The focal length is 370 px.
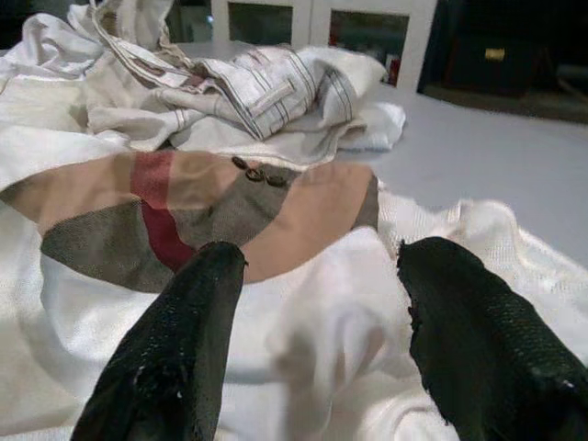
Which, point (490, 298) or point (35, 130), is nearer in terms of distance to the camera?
point (490, 298)

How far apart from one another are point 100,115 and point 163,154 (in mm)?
290

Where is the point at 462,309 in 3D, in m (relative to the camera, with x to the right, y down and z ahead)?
(0.034, 0.018, 0.073)

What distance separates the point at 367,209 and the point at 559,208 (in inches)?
11.73

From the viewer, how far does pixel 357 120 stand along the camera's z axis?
0.44m

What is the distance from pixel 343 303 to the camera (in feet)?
0.48

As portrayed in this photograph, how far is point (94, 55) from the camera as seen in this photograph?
2.159 ft

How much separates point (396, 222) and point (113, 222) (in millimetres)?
157

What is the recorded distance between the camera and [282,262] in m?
0.18

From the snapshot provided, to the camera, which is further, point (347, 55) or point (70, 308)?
point (347, 55)

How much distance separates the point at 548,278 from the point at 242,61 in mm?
372

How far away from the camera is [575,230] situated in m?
0.34

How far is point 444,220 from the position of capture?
0.26 m

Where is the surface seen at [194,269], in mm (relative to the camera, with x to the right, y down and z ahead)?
(-23, 12, 85)

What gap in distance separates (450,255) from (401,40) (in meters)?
1.32

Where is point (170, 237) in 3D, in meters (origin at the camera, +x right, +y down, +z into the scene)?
(-0.059, 0.009, 0.178)

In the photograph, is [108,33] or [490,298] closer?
[490,298]

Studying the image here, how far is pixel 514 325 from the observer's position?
6.4 cm

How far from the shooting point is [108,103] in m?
0.47

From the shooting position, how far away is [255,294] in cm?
16.7

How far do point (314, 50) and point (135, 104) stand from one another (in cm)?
24.2

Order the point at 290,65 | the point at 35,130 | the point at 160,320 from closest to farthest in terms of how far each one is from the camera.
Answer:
the point at 160,320
the point at 35,130
the point at 290,65

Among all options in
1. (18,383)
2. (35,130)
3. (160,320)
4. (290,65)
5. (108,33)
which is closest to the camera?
(160,320)
